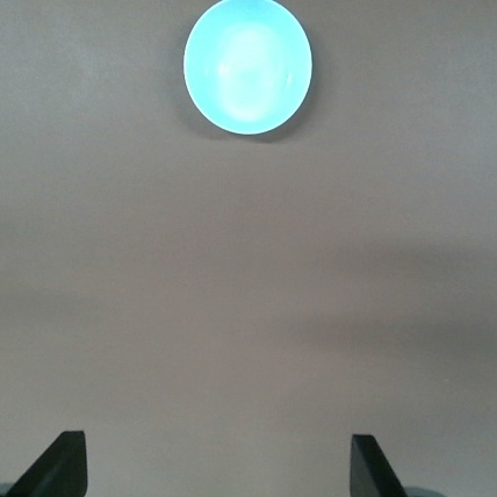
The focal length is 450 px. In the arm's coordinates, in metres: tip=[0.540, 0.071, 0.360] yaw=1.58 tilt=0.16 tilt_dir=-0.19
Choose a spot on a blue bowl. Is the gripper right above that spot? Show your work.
Blue bowl: at (246, 65)
Going straight down, the gripper lands at: (249, 247)
Gap right in the image ≈ 0.000 m
Gap up in the image ≈ 0.188 m
Image right, in the arm's axes = (cos(yaw), sin(yaw)) = (cos(1.58), sin(1.58)) = (-0.009, 1.000)
Image up, in the arm's axes = (-sin(yaw), cos(yaw)) = (-1.000, -0.009)
Move = gap right × image right + gap up × image up = 0.000 × (-0.009, 1.000) + 0.188 × (-1.000, -0.009) = (-0.188, -0.002) m
Target = tip + move = (0.540, 0.071) + (-0.188, -0.002) = (0.352, 0.069) m
Distance to move = √((-0.188)² + (-0.002)²) = 0.188 m
Lined up (within 0.02 m)? 0.188 ≥ 0.02, so no
